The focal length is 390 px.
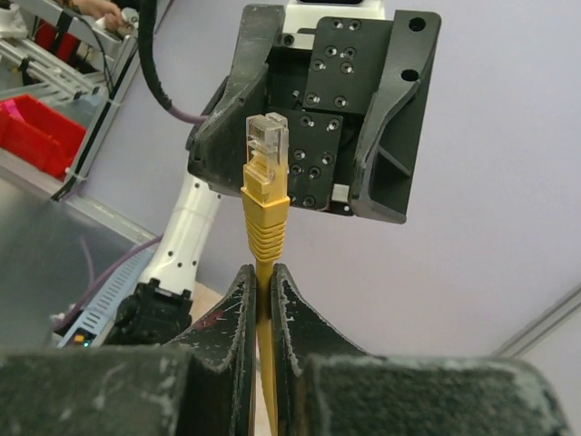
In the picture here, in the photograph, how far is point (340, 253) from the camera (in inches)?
33.07

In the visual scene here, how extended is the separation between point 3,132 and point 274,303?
0.862 meters

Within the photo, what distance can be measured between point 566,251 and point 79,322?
0.928 metres

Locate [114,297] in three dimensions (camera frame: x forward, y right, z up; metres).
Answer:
(0.643, -0.294, -0.133)

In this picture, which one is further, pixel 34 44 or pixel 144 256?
pixel 34 44

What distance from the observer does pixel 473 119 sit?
71.7 cm

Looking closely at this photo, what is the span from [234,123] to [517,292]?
90.7cm

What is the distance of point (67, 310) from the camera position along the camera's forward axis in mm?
571

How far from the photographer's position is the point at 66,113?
1002 mm

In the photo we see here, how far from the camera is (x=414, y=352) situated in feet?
3.119

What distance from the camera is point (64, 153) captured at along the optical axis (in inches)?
29.97

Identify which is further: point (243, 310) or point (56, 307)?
point (56, 307)

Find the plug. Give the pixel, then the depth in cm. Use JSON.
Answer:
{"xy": [266, 143], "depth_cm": 10.5}

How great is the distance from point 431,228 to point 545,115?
282 millimetres

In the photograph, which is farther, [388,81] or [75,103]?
[75,103]

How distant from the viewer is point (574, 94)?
69.6 cm

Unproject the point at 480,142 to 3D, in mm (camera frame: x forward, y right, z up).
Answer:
(735, 351, 140)

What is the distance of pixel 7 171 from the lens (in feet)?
2.348
